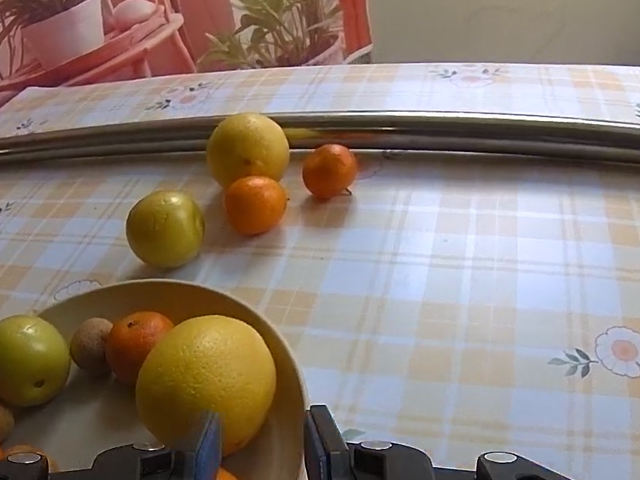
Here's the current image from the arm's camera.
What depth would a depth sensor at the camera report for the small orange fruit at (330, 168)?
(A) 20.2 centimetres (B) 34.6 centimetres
B
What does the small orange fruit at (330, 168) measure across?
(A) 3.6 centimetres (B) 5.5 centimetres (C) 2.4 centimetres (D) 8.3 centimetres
A
